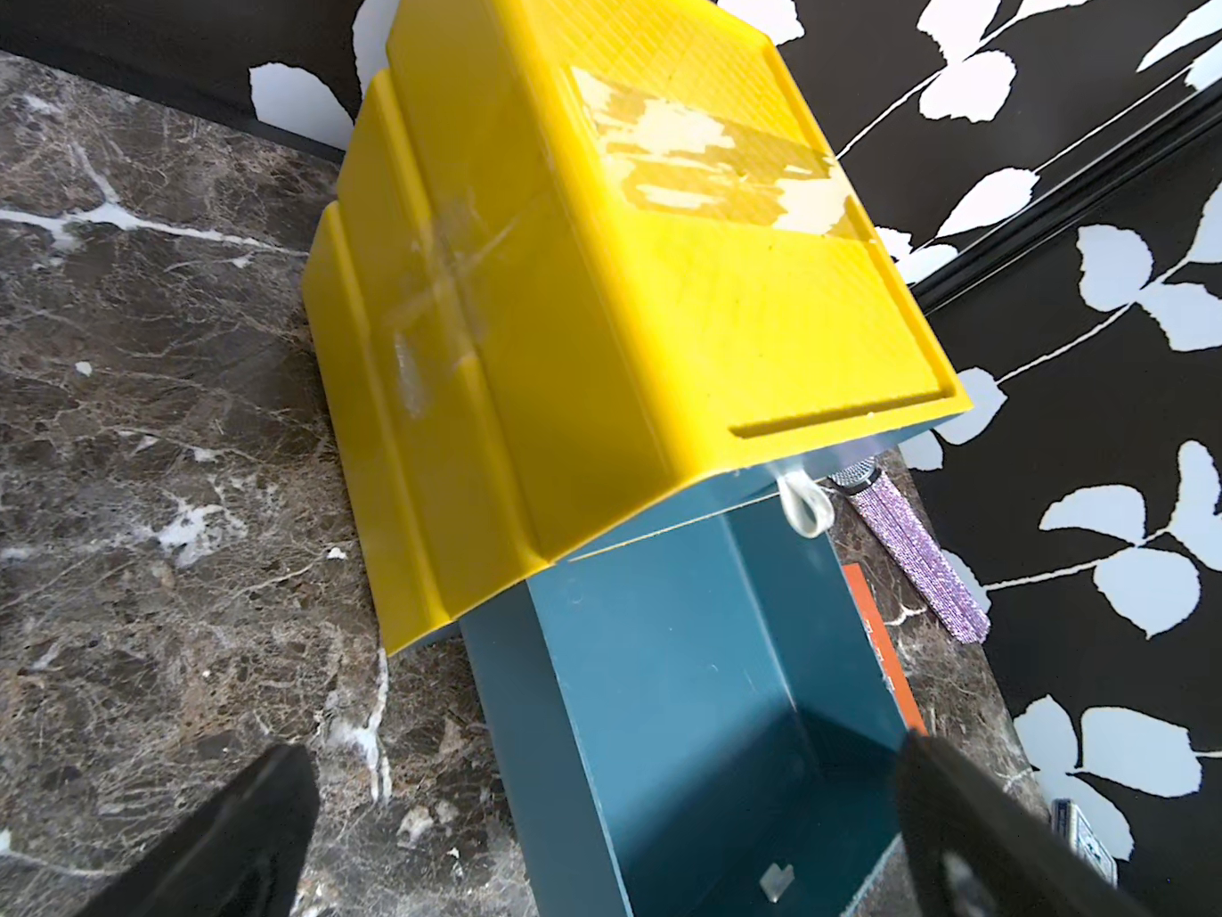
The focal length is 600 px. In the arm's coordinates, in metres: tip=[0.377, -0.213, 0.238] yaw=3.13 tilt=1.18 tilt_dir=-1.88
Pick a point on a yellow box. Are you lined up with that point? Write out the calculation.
Yellow box: at (614, 309)
Spot straight below the gripper: (290, 834)
Error right in the image ~ 0.005 m
Error up in the image ~ 0.095 m
Image right, in the arm's axes = (cos(yaw), sin(yaw)) = (cos(3.13), sin(3.13)) = (-1.000, 0.012)
Image up, in the arm's axes = (-sin(yaw), cos(yaw)) = (-0.012, -1.000)
Move = error right * image right + error up * image up = 0.005 * (-1.000, 0.012) + 0.095 * (-0.012, -1.000) = (-0.006, -0.095) m
New position = tip + move = (0.377, -0.213) + (-0.006, -0.095) = (0.371, -0.308) m
Distance to move = sqrt((-0.006)**2 + (-0.095)**2) = 0.095 m
Lined up (within 0.02 m)? 0.095 >= 0.02, so no
